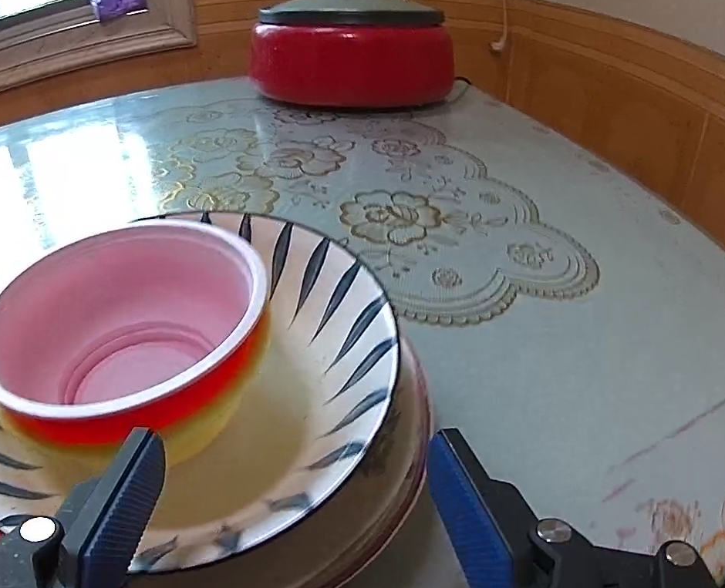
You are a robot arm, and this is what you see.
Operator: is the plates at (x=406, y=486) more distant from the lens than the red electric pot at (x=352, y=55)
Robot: No.
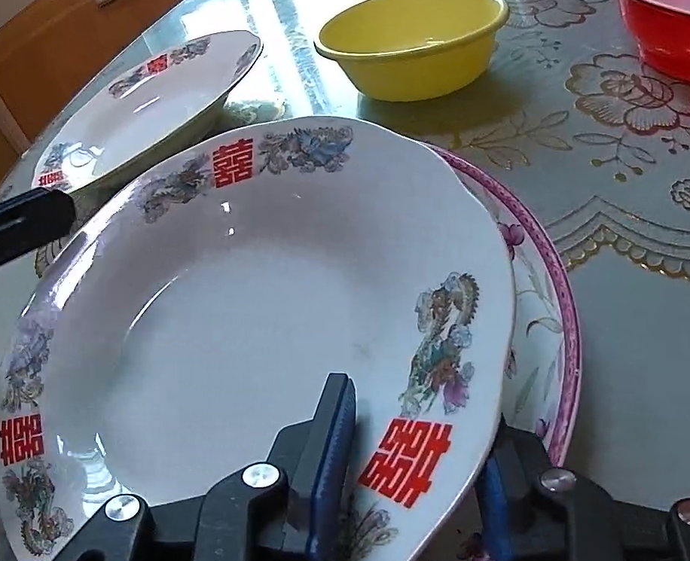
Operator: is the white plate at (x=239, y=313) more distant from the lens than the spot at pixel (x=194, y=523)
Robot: Yes.
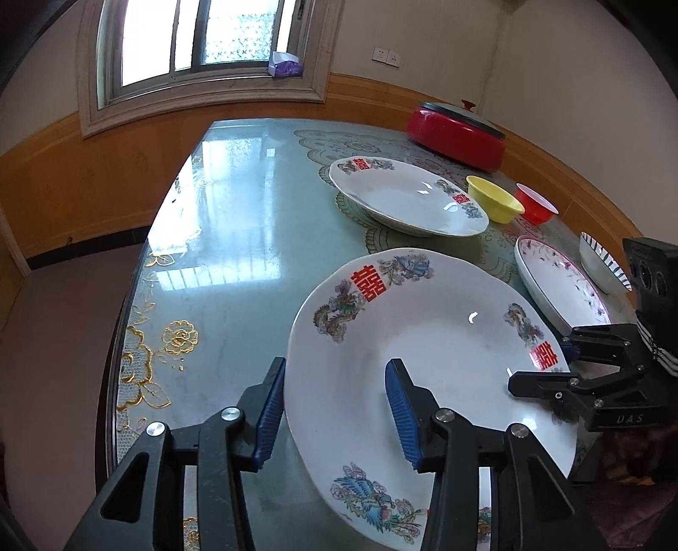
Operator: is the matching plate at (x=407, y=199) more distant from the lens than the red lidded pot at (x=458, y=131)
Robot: No.
